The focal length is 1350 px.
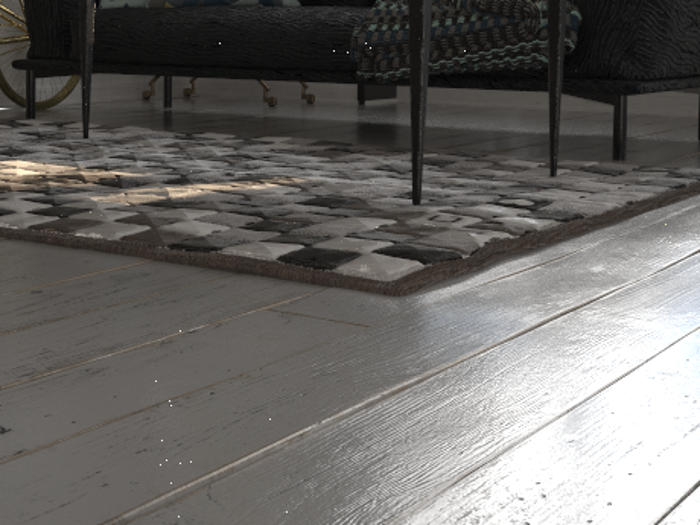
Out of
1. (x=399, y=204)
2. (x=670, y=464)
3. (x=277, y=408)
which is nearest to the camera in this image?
(x=670, y=464)

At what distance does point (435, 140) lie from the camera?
165 inches

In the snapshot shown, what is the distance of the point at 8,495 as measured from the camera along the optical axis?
104 centimetres

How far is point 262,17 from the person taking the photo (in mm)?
4237

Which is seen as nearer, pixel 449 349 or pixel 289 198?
pixel 449 349

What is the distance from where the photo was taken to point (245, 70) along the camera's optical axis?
4218mm

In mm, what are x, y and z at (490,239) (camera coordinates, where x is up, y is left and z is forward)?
(39, -220, 2177)

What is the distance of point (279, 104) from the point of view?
5.84 metres

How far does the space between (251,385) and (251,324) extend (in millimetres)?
280

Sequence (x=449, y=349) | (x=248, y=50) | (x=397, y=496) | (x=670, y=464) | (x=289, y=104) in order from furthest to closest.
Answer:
(x=289, y=104) → (x=248, y=50) → (x=449, y=349) → (x=670, y=464) → (x=397, y=496)

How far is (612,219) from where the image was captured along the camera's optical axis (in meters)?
2.55

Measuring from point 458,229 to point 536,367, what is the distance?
30.5 inches

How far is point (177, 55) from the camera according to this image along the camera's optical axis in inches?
170

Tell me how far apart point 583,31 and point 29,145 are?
1543 millimetres

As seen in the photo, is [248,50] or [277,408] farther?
[248,50]

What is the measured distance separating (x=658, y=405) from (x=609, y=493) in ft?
0.90

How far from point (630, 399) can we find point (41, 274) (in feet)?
2.89

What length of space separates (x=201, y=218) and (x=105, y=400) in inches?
40.3

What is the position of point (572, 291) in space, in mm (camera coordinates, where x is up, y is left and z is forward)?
(-36, -302, 1906)

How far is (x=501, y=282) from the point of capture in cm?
196

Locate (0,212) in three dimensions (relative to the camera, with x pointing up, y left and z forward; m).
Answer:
(0.08, 0.61, 2.33)

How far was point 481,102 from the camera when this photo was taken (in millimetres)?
5962

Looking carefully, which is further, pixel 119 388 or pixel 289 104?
pixel 289 104
